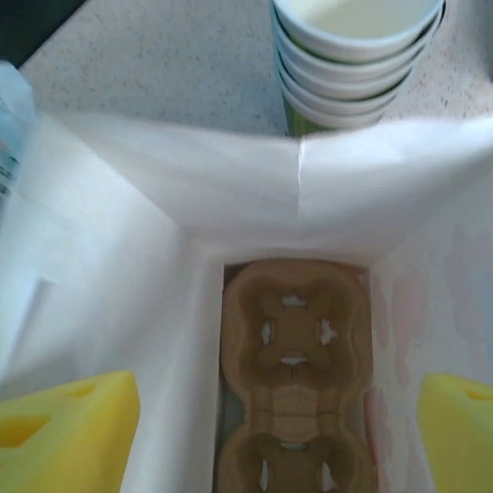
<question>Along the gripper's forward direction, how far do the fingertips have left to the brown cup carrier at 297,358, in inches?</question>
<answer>approx. 6.9 inches</answer>
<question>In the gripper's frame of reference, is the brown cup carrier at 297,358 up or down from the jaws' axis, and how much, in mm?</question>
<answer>down: 151 millimeters</answer>
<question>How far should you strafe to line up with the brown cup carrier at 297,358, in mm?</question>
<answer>right: 16 millimeters</answer>
